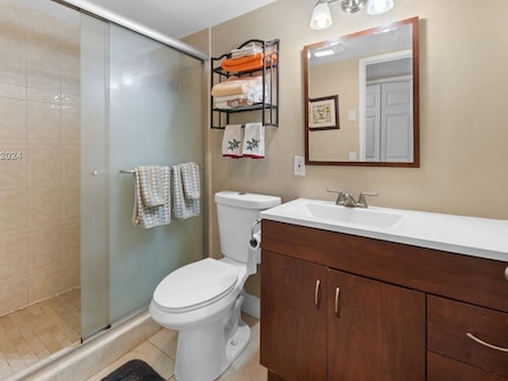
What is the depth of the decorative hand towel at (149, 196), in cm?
162.2
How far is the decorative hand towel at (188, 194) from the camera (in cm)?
186.0
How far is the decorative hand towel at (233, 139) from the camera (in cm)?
187.8
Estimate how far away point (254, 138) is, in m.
1.771
